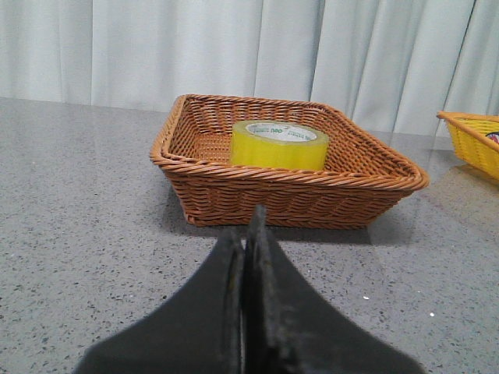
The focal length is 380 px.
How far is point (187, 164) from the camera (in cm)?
28.9
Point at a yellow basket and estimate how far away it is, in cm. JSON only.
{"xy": [468, 128], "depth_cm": 54.6}
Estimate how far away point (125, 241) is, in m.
0.307
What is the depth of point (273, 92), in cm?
76.7
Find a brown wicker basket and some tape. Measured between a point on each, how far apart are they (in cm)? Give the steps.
Brown wicker basket: at (364, 178), depth ≈ 30.8 cm
Tape: at (262, 143), depth ≈ 38.9 cm
Difference in the image plane ≈ 8.6 cm
Depth difference = 38.9 - 30.8 = 8.1 cm
Straight-line distance = √(difference in the image plane² + depth difference²) = √(8.6² + 8.1²) = 11.8 cm
